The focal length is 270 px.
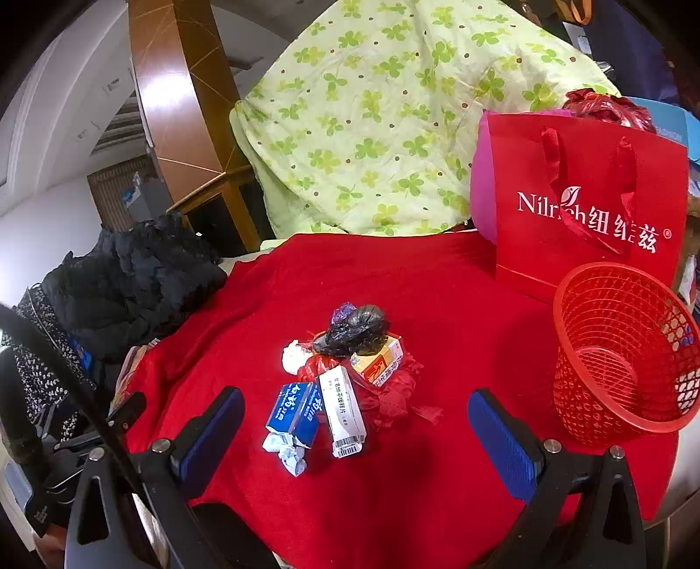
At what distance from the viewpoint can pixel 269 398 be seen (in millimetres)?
447

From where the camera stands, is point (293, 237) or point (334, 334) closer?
point (334, 334)

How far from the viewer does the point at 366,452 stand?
1.023 ft

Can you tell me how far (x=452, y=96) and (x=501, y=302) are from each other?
0.684m

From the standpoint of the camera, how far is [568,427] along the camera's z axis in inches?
8.79

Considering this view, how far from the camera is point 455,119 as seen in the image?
68.4 cm

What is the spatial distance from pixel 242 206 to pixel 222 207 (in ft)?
0.316

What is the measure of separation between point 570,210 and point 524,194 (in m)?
0.086

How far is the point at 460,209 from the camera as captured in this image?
34.87 inches

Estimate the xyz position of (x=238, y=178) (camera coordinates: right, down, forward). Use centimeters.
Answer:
(-51.8, -58.1, 102.5)

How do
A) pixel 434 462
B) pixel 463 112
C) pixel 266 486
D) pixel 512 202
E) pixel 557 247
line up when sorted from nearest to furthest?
pixel 434 462, pixel 266 486, pixel 557 247, pixel 512 202, pixel 463 112

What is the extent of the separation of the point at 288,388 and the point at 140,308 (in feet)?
2.063

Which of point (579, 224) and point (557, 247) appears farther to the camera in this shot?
point (557, 247)

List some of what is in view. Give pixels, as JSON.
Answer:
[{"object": "red basket", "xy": [621, 349]}]

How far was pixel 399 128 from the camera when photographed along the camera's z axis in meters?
0.886

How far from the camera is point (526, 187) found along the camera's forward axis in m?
0.345

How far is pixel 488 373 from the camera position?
348mm

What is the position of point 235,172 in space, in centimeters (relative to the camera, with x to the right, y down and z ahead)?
(-52.3, -60.1, 99.4)
